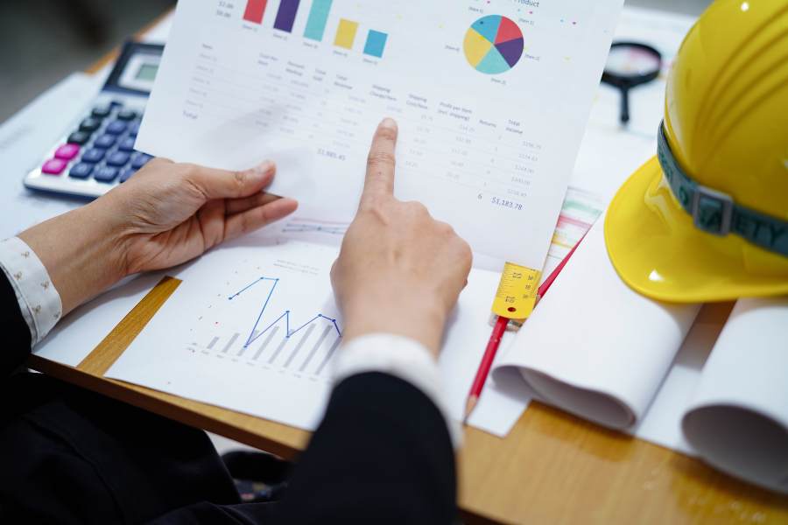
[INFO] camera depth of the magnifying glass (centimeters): 89.1
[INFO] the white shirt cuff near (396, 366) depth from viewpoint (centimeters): 52.3
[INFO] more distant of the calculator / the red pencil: calculator
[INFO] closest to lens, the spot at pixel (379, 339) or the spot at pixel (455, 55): spot at pixel (379, 339)
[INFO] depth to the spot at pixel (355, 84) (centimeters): 71.5
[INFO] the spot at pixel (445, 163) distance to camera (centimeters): 69.3
